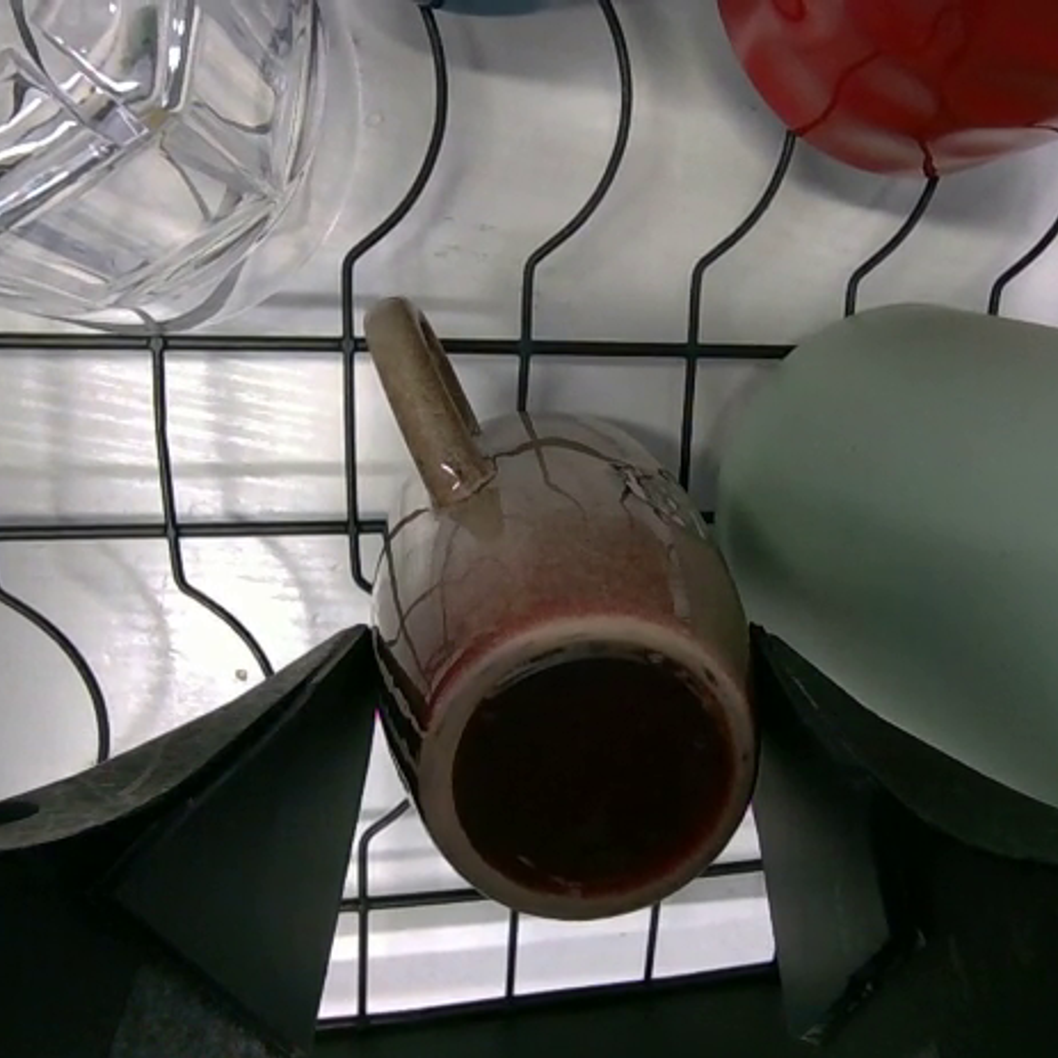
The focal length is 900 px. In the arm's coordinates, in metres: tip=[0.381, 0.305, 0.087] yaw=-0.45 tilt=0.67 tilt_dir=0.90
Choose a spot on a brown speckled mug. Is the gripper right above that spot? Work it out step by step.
Brown speckled mug: pixel (567, 686)
Where the gripper would land: (557, 655)
Error right in the image: about -0.003 m
Error up in the image: about 0.009 m (measured in the arm's xy plane; from this camera angle, the point appears below the landing spot)
Image right, in the arm's axes = (cos(yaw), sin(yaw)) = (cos(-0.45), sin(-0.45)) = (0.900, -0.435)
Image up, in the arm's axes = (-sin(yaw), cos(yaw)) = (0.435, 0.900)
Move = error right * image right + error up * image up = -0.003 * (0.900, -0.435) + 0.009 * (0.435, 0.900) = (0.001, 0.009) m
New position = tip + move = (0.381, 0.305) + (0.001, 0.009) = (0.382, 0.314) m
Distance to move = sqrt(0.001^2 + 0.009^2) = 0.009 m
Lined up (within 0.02 m)? 0.009 < 0.02, so yes
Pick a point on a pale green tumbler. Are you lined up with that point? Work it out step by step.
Pale green tumbler: pixel (1029, 572)
Where the gripper would land: (557, 655)
Error right in the image: about 0.056 m
Error up in the image: about 0.022 m
Image right, in the arm's axes = (cos(yaw), sin(yaw)) = (cos(-0.45), sin(-0.45)) = (0.900, -0.435)
Image up, in the arm's axes = (-sin(yaw), cos(yaw)) = (0.435, 0.900)
Move = error right * image right + error up * image up = 0.056 * (0.900, -0.435) + 0.022 * (0.435, 0.900) = (0.060, -0.005) m
New position = tip + move = (0.381, 0.305) + (0.060, -0.005) = (0.441, 0.300) m
Distance to move = sqrt(0.060^2 + (-0.005)^2) = 0.060 m
Lined up (within 0.02 m)? 0.060 >= 0.02, so no
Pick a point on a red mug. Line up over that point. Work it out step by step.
Red mug: pixel (938, 69)
Where the gripper would land: (557, 655)
Error right in the image: about 0.063 m
Error up in the image: about 0.094 m
Image right, in the arm's axes = (cos(yaw), sin(yaw)) = (cos(-0.45), sin(-0.45)) = (0.900, -0.435)
Image up, in the arm's axes = (-sin(yaw), cos(yaw)) = (0.435, 0.900)
Move = error right * image right + error up * image up = 0.063 * (0.900, -0.435) + 0.094 * (0.435, 0.900) = (0.098, 0.057) m
New position = tip + move = (0.381, 0.305) + (0.098, 0.057) = (0.479, 0.362) m
Distance to move = sqrt(0.098^2 + 0.057^2) = 0.113 m
Already lined up (within 0.02 m)? 0.113 >= 0.02, so no
